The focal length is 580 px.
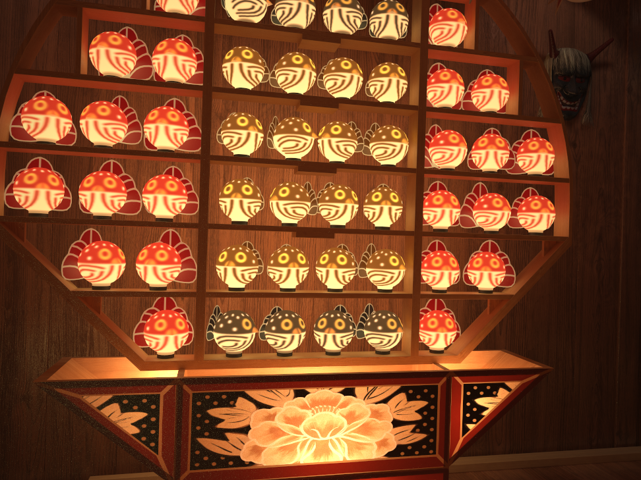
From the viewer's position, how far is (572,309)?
9.31ft

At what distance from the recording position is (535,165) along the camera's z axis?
212 centimetres

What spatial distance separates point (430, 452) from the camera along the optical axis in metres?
1.91

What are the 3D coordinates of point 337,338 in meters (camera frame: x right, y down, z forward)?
(0.06, 0.33, 1.97)

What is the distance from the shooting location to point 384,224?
2034 mm

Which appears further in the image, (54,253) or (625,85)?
(625,85)

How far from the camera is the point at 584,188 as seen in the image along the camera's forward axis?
2.85 m

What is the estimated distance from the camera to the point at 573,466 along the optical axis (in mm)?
2702

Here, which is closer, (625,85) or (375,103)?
(375,103)

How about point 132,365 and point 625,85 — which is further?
point 625,85

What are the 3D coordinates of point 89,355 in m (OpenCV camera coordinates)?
(-0.93, 0.47, 2.43)

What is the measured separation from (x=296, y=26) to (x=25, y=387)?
175 cm

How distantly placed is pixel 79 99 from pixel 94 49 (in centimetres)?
64

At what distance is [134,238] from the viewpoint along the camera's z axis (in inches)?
96.8

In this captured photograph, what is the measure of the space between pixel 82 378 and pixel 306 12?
1.40 m

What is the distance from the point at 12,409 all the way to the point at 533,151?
2.25 metres

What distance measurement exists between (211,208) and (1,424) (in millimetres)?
1170

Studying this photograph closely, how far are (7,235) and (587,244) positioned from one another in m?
2.50

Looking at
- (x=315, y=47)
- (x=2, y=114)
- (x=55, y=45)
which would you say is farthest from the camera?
(x=55, y=45)

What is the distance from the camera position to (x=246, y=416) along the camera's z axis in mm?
1797

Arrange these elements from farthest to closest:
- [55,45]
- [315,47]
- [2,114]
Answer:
[55,45] > [315,47] > [2,114]

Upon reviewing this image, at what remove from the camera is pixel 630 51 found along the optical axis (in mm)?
2877

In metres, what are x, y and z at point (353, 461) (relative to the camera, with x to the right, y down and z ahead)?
(0.11, 0.71, 1.86)
